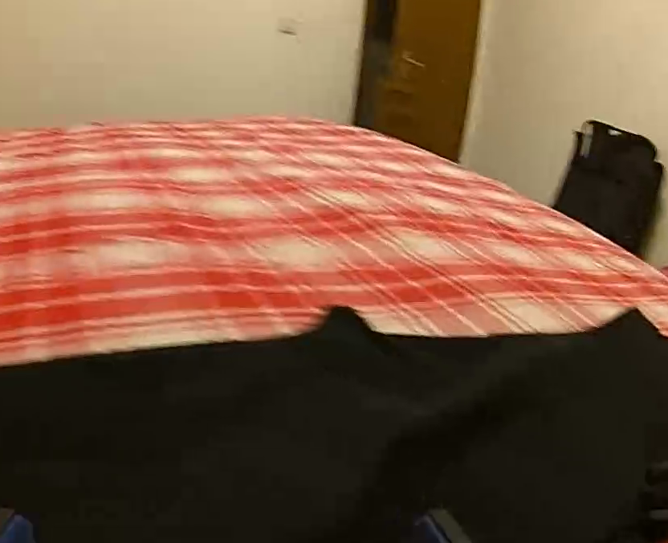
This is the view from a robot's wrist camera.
[INFO] the surface at (x=371, y=220) to the surface at (x=120, y=117) dist: 184 cm
[INFO] the surface at (x=120, y=117) depth: 203 cm
[INFO] spatial distance the surface at (x=504, y=66) to the surface at (x=287, y=334): 310 cm
[INFO] the surface at (x=328, y=217) distance from viewpoint: 61 cm
[INFO] the surface at (x=217, y=278) distance from viewpoint: 39 cm
[INFO] point-to-point distance the surface at (x=364, y=205)–the surface at (x=217, y=278): 33 cm
[INFO] the surface at (x=364, y=205) distance from lens: 68 cm
